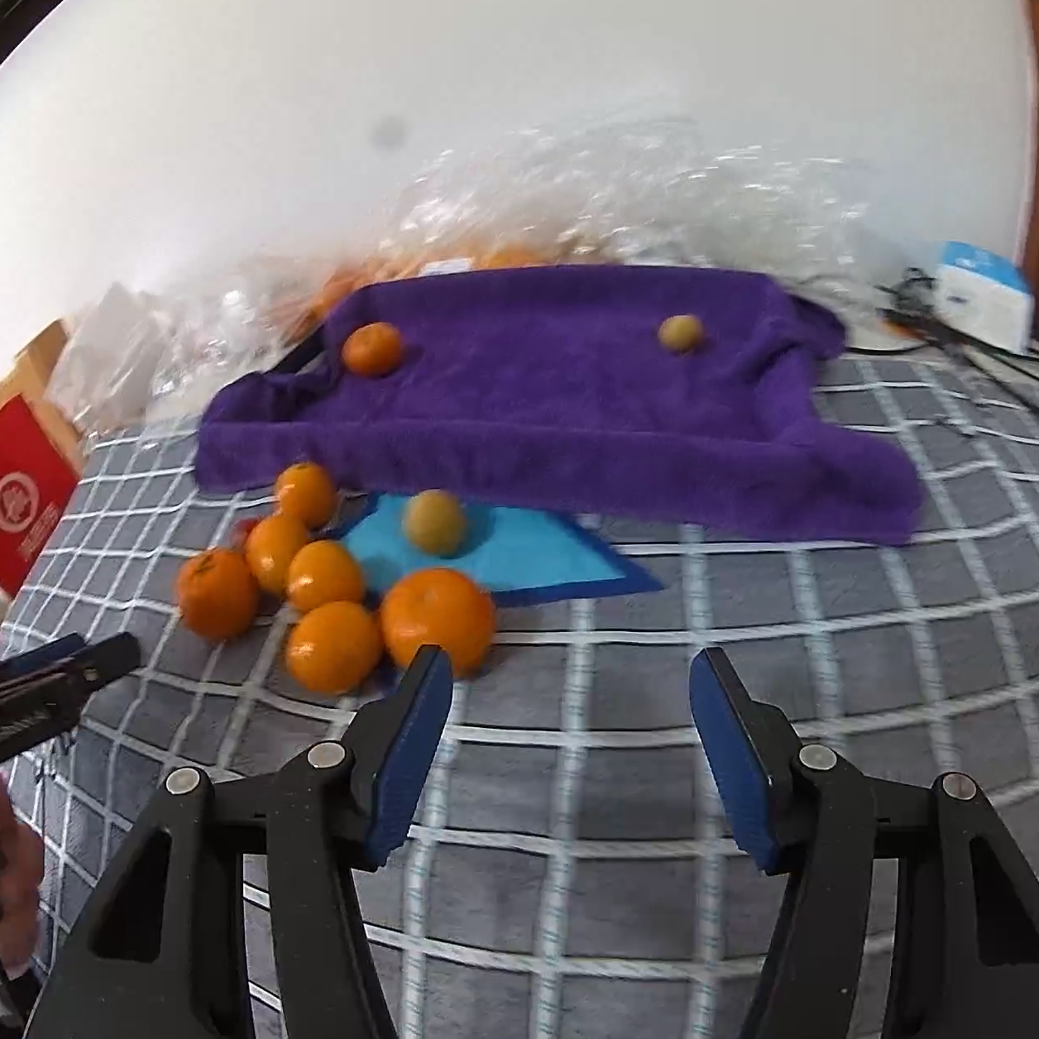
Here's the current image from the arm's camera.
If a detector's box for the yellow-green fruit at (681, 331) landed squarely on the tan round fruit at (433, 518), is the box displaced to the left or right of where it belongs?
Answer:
Left
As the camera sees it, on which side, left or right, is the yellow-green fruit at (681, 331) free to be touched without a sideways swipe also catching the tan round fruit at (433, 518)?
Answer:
Right
